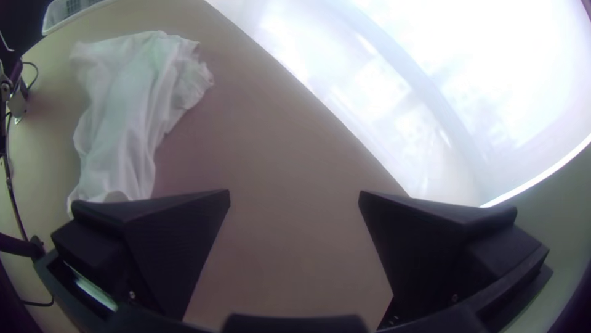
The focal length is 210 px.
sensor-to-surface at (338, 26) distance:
61.4 cm
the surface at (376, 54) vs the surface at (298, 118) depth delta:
10.7 cm
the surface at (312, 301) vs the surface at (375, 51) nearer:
the surface at (312, 301)
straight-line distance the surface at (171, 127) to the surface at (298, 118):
27.8 cm
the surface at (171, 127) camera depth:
32.9 cm
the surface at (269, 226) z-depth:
34.2 cm
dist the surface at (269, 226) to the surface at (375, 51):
57.8 cm
